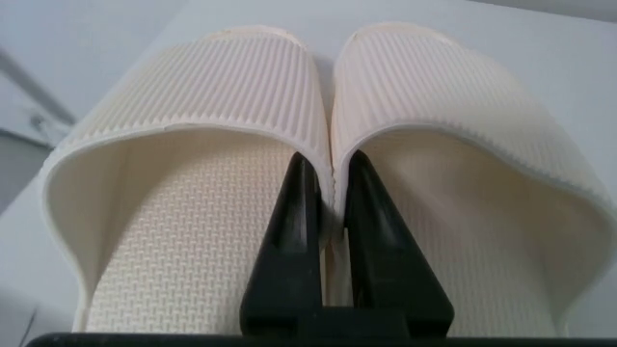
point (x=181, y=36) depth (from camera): 271mm.
